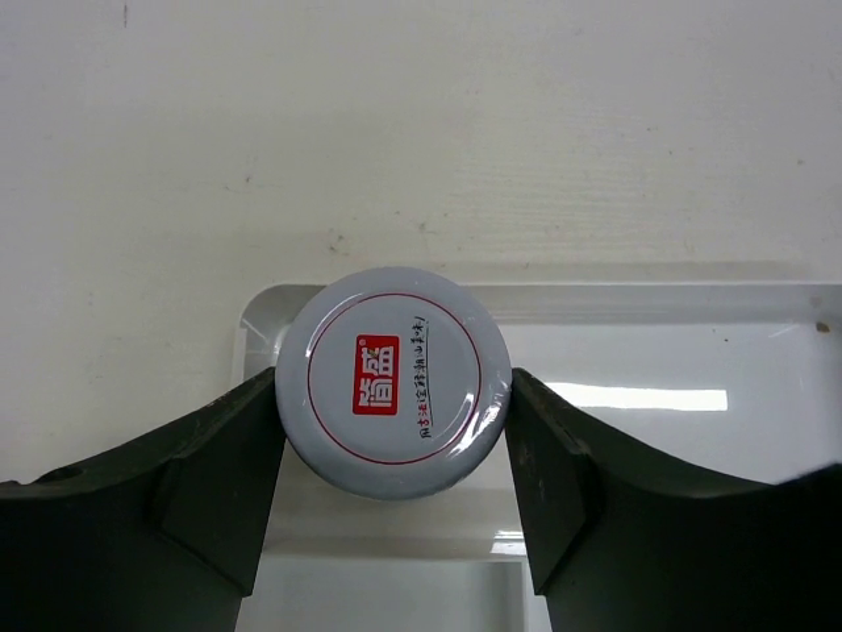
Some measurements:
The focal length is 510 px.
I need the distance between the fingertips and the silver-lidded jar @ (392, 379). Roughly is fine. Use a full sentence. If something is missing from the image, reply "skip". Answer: The separation between the fingertips and the silver-lidded jar @ (392, 379) measures 2 cm.
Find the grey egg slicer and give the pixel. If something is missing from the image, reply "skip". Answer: skip
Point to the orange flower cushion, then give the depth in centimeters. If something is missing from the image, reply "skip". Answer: skip
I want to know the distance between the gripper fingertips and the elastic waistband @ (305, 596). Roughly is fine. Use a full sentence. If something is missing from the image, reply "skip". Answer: skip
